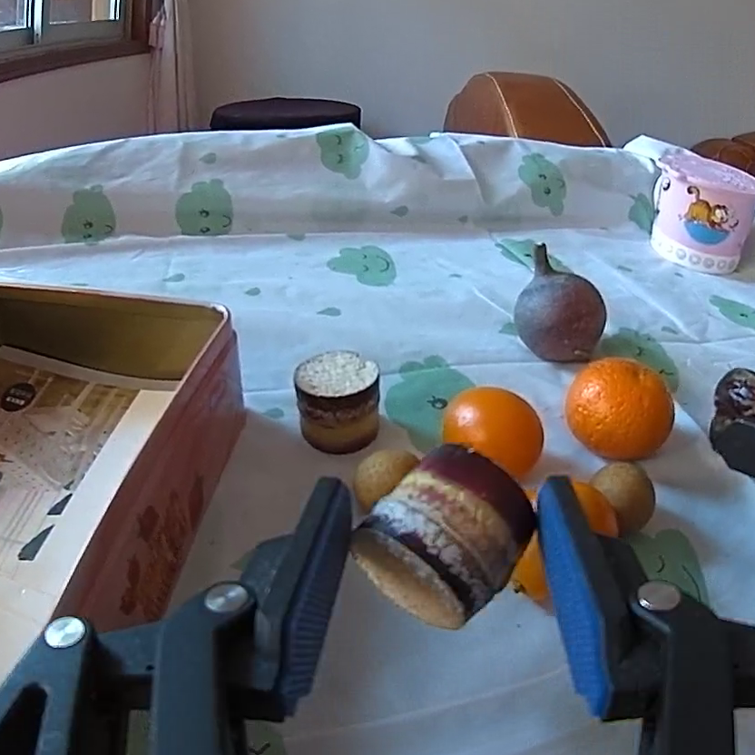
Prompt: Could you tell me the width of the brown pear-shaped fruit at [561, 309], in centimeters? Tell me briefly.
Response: The span of the brown pear-shaped fruit at [561, 309] from edge to edge is 4 cm.

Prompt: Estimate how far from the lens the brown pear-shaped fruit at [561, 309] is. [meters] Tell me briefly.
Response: The depth of the brown pear-shaped fruit at [561, 309] is 0.26 m.

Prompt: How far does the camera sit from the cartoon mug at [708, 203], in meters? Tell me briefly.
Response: The estimated depth of the cartoon mug at [708, 203] from the camera is 0.41 m.

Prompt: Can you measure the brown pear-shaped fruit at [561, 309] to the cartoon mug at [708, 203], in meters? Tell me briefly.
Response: The brown pear-shaped fruit at [561, 309] and the cartoon mug at [708, 203] are 0.24 m apart.

